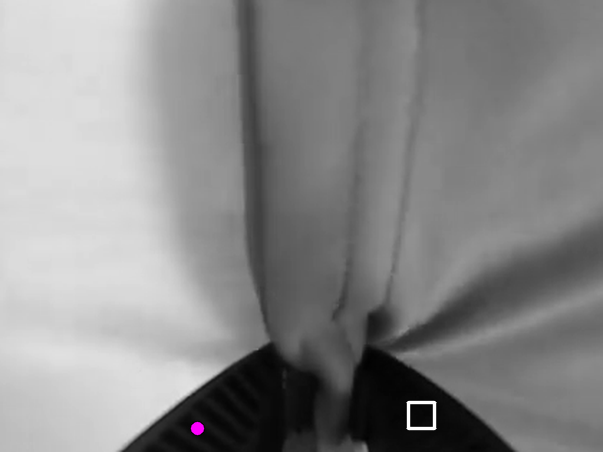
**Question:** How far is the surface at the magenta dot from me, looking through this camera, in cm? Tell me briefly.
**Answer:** The depth is 10.4 centimeters.

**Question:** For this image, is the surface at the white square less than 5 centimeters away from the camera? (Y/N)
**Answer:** N

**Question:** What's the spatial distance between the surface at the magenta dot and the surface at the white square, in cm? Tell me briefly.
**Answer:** roughly 3.7 centimeters

